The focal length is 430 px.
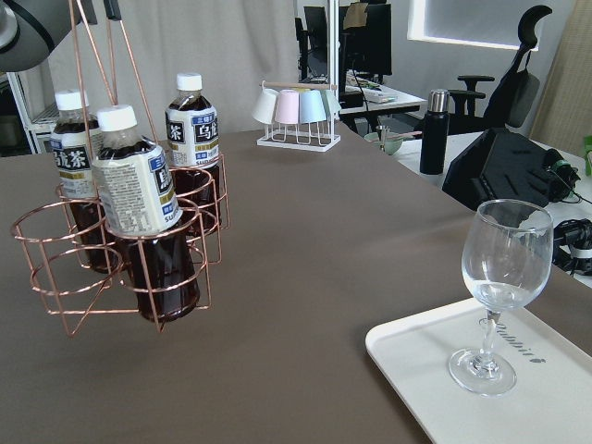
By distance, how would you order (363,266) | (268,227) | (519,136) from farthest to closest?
(519,136) → (268,227) → (363,266)

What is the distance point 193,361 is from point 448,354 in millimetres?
302

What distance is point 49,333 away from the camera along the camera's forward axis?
0.569 m

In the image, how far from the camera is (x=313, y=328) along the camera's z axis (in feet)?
1.827

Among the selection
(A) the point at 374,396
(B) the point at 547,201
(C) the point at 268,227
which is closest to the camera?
(A) the point at 374,396

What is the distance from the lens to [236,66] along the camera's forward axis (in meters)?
1.945

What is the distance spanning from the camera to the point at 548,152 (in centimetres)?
109.5

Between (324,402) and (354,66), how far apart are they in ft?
6.938

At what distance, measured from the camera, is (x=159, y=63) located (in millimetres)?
1866

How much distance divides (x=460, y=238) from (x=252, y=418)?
0.487m

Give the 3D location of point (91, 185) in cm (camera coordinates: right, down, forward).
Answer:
(-21.3, -3.6, 44.3)

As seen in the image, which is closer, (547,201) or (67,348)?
(67,348)

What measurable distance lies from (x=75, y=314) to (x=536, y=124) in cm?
288.7

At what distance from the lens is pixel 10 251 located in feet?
2.548

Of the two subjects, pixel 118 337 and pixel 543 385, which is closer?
pixel 543 385

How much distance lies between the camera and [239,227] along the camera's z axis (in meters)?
0.823

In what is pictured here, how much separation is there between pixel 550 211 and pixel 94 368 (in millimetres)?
1040

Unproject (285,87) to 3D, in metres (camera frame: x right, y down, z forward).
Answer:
(-0.035, -0.393, 1.259)

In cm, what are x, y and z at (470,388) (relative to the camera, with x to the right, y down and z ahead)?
(18.5, 17.9, 45.7)

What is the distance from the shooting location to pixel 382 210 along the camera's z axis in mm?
863

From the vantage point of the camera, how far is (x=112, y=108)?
1.093 feet

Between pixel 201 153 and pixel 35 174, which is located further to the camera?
pixel 35 174

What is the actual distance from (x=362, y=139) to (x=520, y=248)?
3.245 feet
